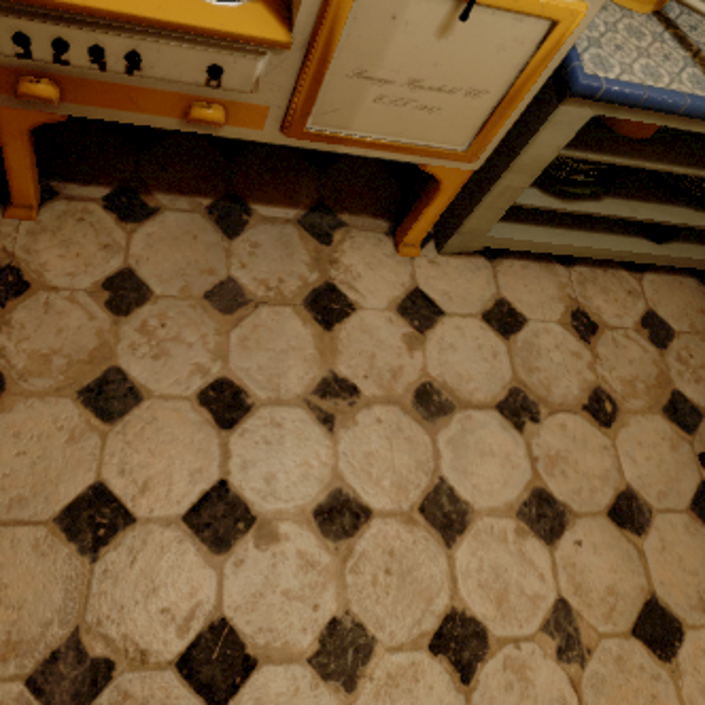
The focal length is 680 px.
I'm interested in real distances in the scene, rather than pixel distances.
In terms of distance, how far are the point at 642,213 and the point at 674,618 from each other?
3.64 feet

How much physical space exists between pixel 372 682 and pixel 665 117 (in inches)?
56.9

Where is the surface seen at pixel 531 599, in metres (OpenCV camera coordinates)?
(0.44, 0.58, 1.81)

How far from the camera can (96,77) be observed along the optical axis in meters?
1.31

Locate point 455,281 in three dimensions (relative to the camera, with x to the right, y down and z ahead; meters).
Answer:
(0.32, -0.23, 2.10)

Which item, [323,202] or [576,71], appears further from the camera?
[323,202]

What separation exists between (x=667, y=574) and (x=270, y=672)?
1.08 meters

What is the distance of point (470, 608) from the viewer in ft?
5.76

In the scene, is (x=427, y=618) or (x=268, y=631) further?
(x=427, y=618)

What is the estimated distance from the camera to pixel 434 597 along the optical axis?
1.74m

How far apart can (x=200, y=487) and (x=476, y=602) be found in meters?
0.71

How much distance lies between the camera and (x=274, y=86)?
1367 millimetres

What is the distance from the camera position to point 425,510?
1.81m

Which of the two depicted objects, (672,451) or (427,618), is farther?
(672,451)

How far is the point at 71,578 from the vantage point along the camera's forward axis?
4.98ft

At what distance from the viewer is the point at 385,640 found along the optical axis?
167cm

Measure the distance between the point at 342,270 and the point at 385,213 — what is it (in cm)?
27

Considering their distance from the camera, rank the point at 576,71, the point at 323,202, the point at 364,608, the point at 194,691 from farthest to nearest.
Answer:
the point at 323,202
the point at 364,608
the point at 194,691
the point at 576,71

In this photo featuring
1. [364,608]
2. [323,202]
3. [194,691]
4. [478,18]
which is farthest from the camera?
[323,202]

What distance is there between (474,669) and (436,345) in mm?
788

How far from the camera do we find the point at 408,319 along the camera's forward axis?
2.00 meters

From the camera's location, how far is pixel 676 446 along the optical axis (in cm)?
212

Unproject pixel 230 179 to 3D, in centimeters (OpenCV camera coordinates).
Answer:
(-37, -53, 199)
